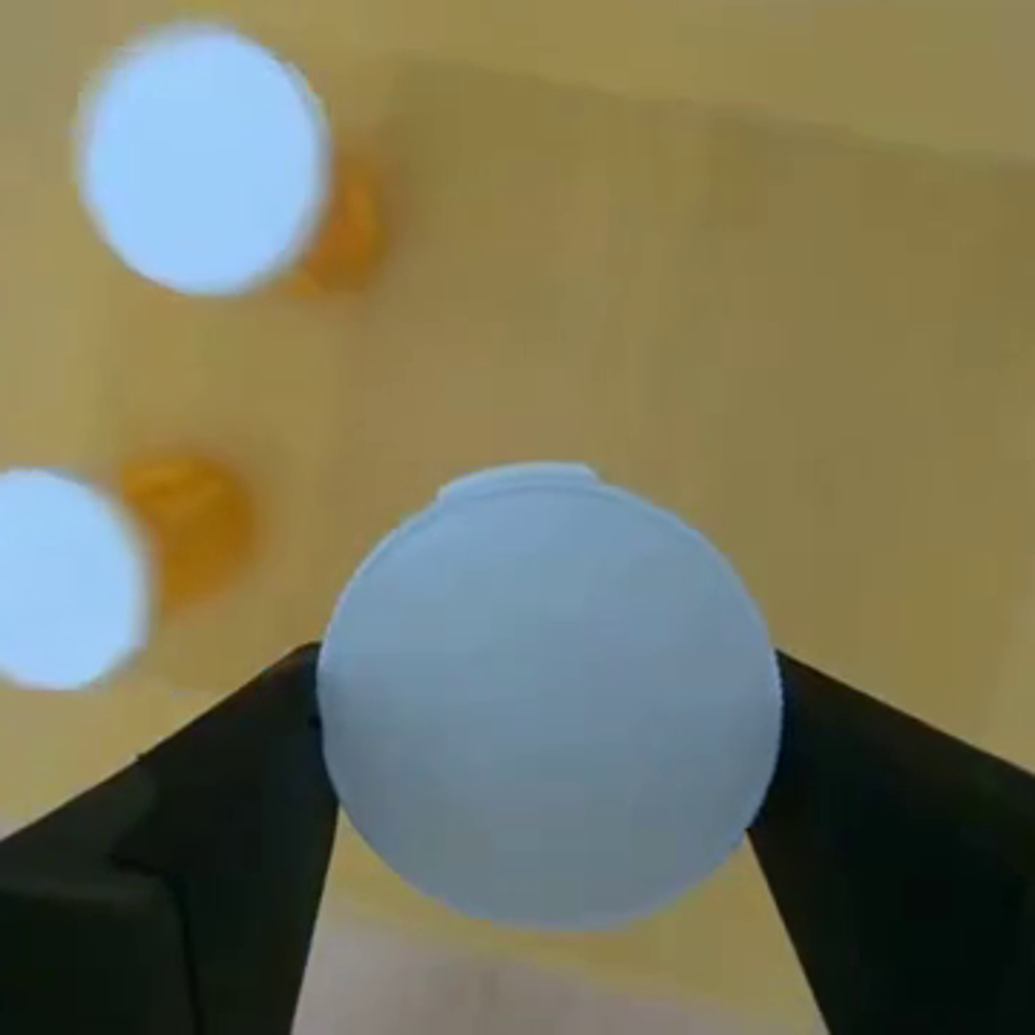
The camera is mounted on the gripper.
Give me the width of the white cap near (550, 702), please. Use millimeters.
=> Looks like 46 millimeters.
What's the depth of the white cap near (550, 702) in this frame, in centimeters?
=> Somewhere near 9.2 centimeters.
